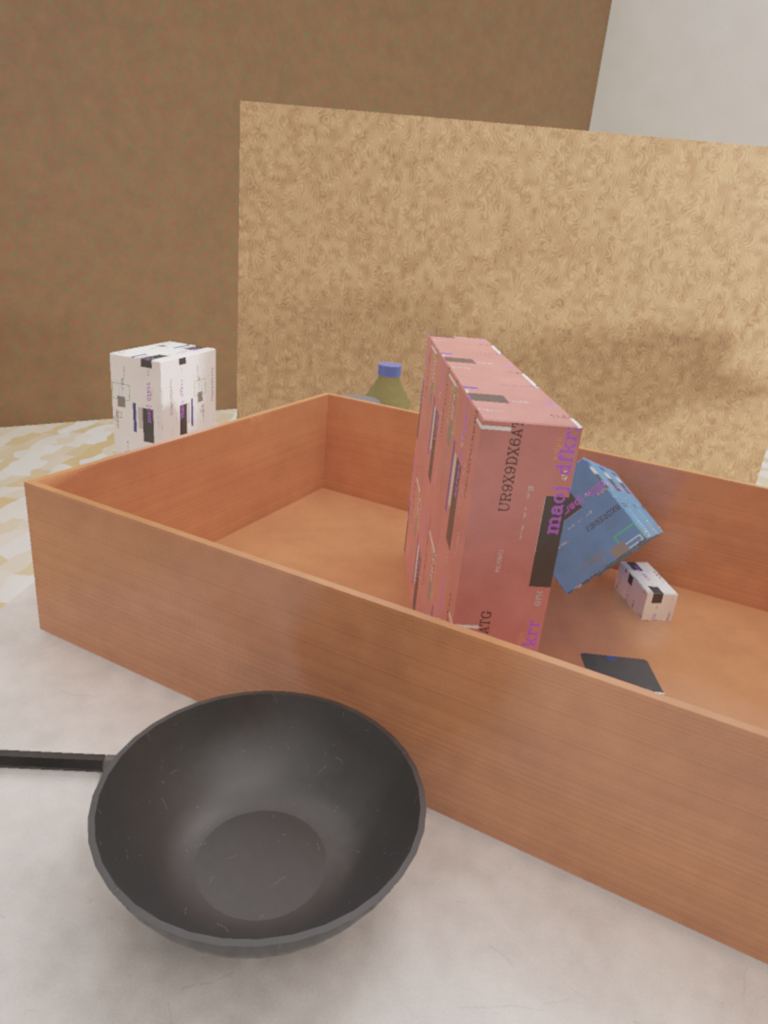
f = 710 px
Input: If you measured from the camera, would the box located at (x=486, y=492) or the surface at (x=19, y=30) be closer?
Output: the box located at (x=486, y=492)
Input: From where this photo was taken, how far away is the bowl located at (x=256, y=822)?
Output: 385 millimeters
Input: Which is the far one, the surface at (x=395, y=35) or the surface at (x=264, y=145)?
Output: the surface at (x=395, y=35)
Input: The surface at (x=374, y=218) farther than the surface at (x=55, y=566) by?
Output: 544 millimeters
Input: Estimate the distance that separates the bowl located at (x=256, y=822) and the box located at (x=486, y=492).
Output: 219 millimeters
